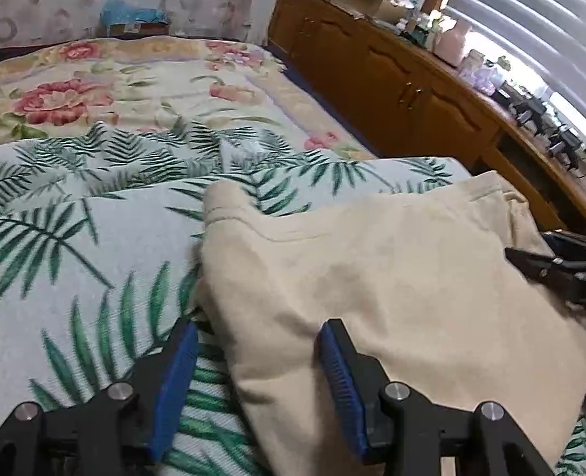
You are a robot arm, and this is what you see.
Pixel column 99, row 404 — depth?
2.5 inches
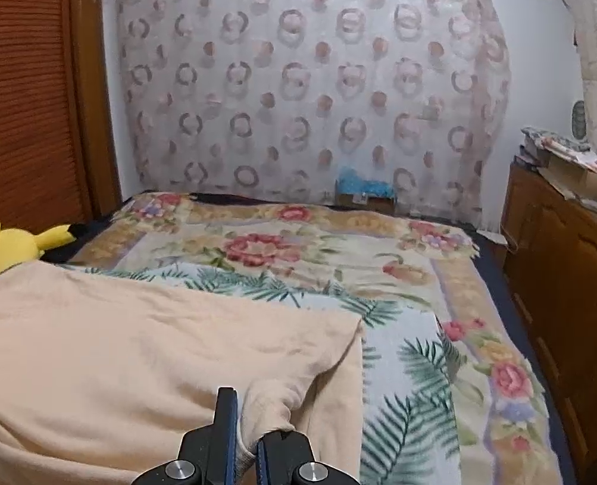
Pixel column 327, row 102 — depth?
77.5 inches
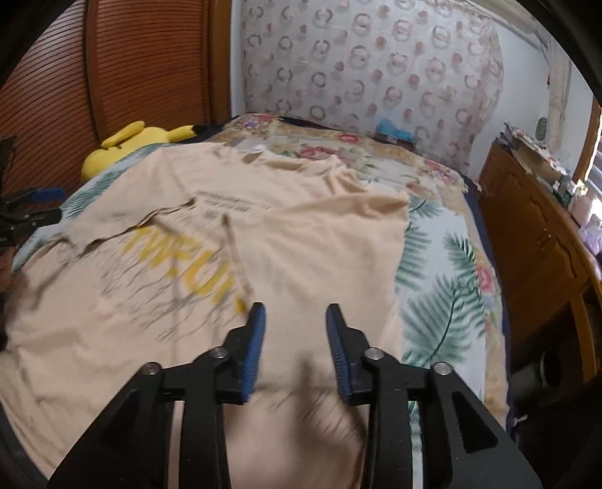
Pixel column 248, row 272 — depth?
7.9 inches
